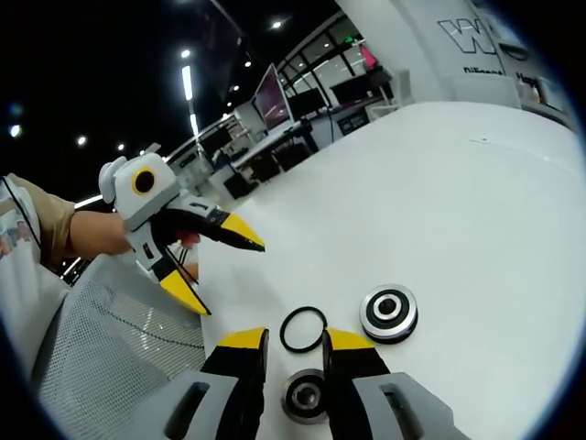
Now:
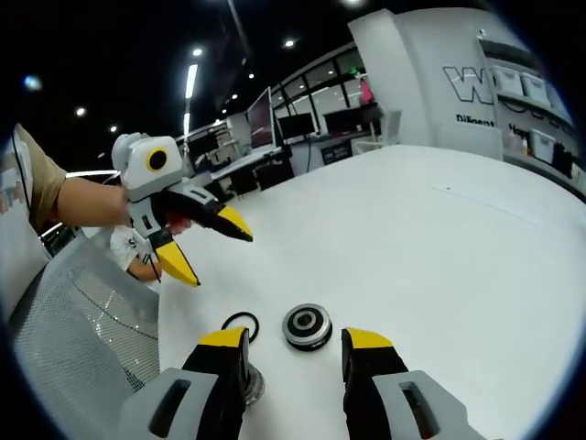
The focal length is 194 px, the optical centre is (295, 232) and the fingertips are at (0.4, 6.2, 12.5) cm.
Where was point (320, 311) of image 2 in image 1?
[405, 293]
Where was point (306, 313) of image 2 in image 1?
[387, 297]
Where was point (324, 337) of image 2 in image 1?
[410, 327]
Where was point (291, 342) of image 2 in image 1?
[371, 335]
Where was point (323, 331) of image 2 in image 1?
[410, 320]
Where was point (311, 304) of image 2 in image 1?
[389, 286]
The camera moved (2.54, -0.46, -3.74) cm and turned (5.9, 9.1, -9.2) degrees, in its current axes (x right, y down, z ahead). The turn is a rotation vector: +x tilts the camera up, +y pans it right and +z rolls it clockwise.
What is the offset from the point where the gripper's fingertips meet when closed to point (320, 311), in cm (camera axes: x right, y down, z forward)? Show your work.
Match in image 1: (405, 293)
Lens distortion: too large to triangulate
Depth by eye: about 15.9 cm
Right of the camera: about 2.3 cm
Down from the camera: about 6.8 cm
From the fingertips = (right, down, depth) - fingertips = (2.3, 6.8, 15.9) - (0.4, 6.2, 12.5) = (1.9, 0.6, 3.4) cm
Between the fingers? no
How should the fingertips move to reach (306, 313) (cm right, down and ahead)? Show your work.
Match in image 1: (387, 297)
Lens distortion: too large to triangulate
Depth by eye: about 15.9 cm
Right of the camera: about 1.0 cm
Down from the camera: about 7.0 cm
From the fingertips = (right, down, depth) - fingertips = (1.0, 7.0, 15.9) - (0.4, 6.2, 12.5) = (0.6, 0.8, 3.4) cm
Between the fingers? no
